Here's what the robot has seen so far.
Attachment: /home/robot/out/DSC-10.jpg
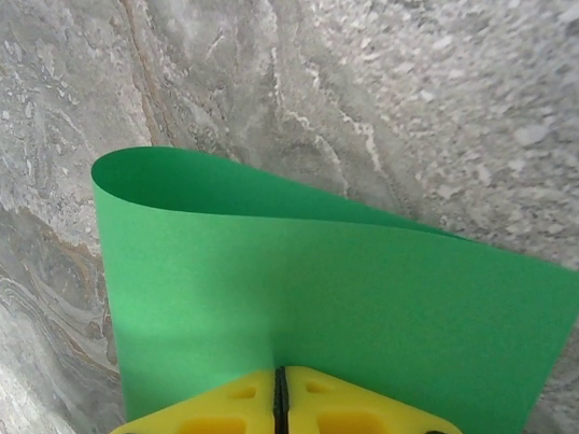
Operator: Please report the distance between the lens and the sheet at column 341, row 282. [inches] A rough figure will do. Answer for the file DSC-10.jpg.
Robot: 3 inches
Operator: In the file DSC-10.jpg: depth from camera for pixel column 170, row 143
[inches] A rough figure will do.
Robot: 4 inches
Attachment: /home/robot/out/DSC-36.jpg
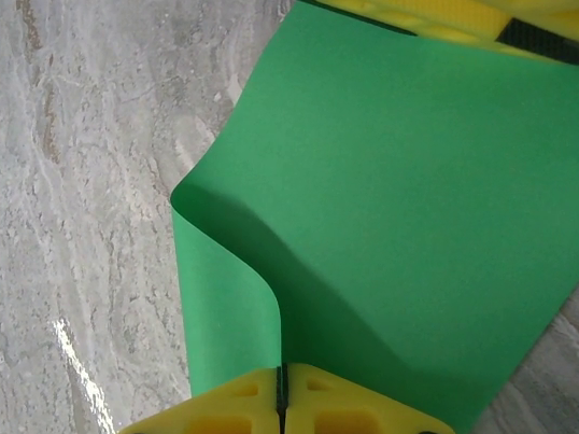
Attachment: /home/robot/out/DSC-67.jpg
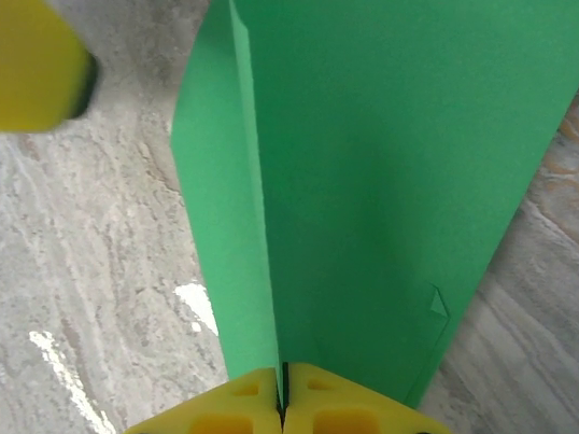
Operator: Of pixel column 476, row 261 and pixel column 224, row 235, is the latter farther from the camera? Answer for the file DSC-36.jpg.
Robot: yes
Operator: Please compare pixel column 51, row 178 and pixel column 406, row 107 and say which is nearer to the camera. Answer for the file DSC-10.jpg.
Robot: pixel column 406, row 107
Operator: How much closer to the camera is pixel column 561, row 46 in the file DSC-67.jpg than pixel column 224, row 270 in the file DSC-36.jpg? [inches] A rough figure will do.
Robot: 1 inch
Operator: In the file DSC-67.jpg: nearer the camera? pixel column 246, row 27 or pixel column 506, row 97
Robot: pixel column 506, row 97
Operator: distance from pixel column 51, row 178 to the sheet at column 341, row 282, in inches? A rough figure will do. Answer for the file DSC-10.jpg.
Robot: 4 inches
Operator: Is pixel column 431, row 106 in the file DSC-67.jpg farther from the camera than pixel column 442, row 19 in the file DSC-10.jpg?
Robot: yes
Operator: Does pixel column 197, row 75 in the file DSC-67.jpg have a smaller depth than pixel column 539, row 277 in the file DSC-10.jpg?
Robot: no
